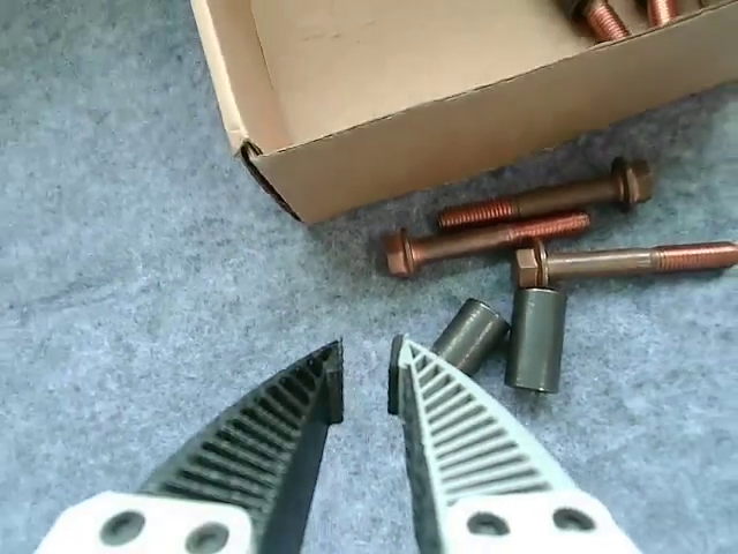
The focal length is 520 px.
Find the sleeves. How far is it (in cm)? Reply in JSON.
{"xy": [539, 337], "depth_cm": 17.1}
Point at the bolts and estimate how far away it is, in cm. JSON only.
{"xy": [484, 241], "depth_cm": 18.8}
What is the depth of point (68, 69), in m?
0.254
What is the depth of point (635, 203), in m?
0.179
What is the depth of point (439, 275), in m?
0.196
